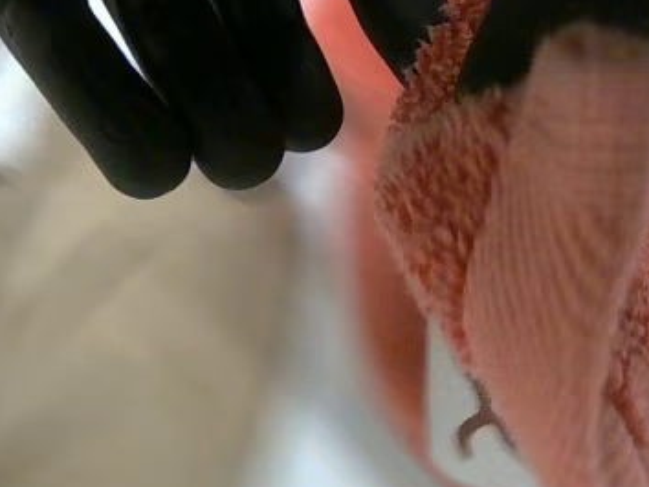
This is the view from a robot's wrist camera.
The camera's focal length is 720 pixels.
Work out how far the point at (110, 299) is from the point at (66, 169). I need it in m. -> 0.084 meters
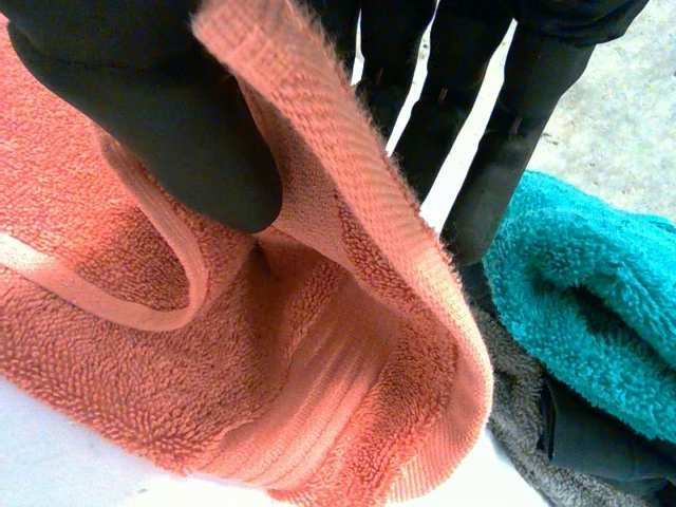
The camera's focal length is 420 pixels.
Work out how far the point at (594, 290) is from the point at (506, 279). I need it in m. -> 0.029 meters
